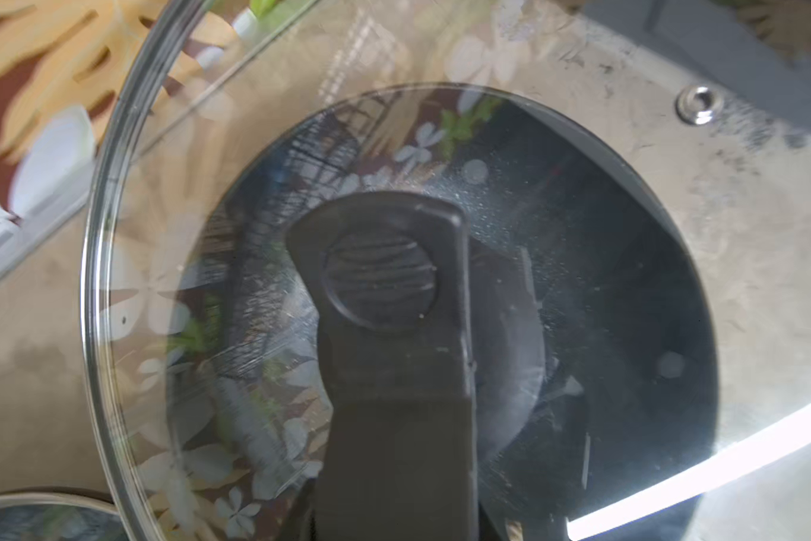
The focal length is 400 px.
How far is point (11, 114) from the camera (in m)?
0.30
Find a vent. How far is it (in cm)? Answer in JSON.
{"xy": [698, 104], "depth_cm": 34.0}
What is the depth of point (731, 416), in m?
0.30
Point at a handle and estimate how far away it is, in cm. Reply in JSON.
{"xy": [392, 298], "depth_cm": 7.8}
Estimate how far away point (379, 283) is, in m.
0.08
